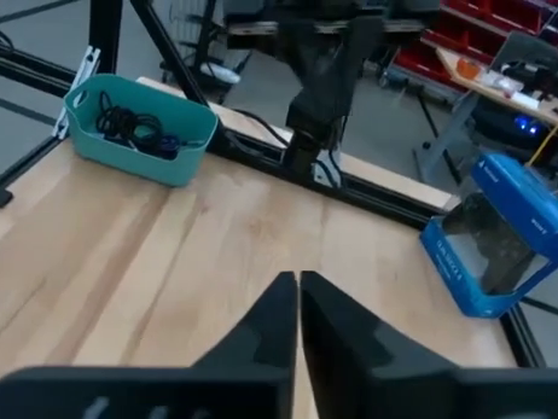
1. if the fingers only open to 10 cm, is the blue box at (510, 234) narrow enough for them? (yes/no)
no
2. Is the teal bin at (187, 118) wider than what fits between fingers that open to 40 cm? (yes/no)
no
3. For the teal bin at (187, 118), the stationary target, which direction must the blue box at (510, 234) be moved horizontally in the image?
left
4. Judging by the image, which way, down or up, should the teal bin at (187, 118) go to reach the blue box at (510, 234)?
down
